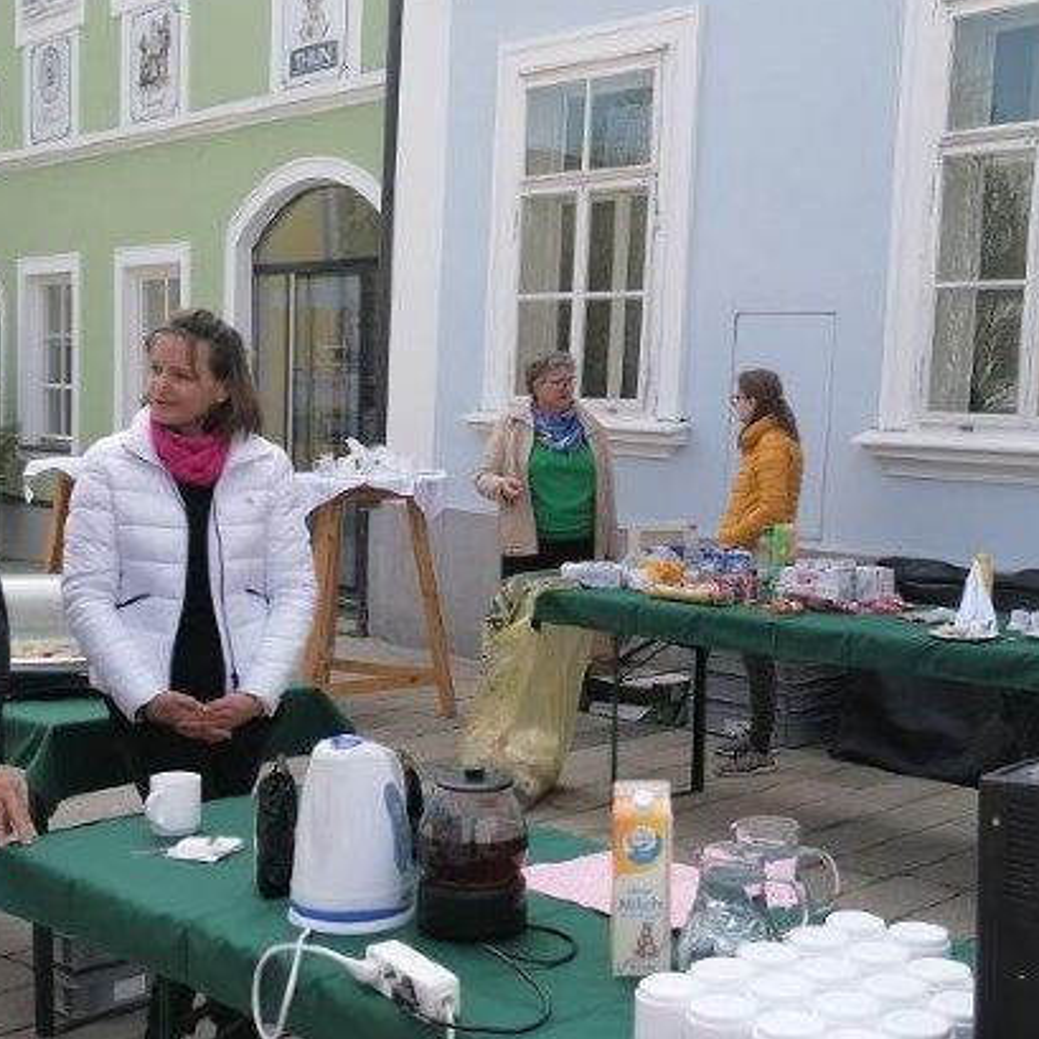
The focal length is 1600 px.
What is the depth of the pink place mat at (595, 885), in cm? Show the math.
Endpoints: (524, 869), (695, 900)
True span ≈ 24.6 cm
Span in the image = √((695 − 524)² + (900 − 869)²) = 174 px
Distance = focal length × true span / span in the image = 1600 × 24.6 / 174 = 226.2 cm
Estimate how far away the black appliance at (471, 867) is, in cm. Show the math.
Endpoints: (474, 768), (470, 944)
True span ≈ 22.5 cm
Span in the image = √((474 − 470)² + (944 − 768)²) = 176 px
Distance = focal length × true span / span in the image = 1600 × 22.5 / 176 = 204.5 cm
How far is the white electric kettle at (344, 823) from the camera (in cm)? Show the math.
Endpoints: (363, 737), (348, 936)
True span ≈ 25.7 cm
Span in the image = √((363 − 348)² + (936 − 737)²) = 200 px
Distance = focal length × true span / span in the image = 1600 × 25.7 / 200 = 205.6 cm
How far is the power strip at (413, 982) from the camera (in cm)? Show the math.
Endpoints: (365, 949), (460, 1009)
True span ≈ 12.6 cm
Span in the image = √((460 − 365)² + (1009 − 949)²) = 112 px
Distance = focal length × true span / span in the image = 1600 × 12.6 / 112 = 180.0 cm
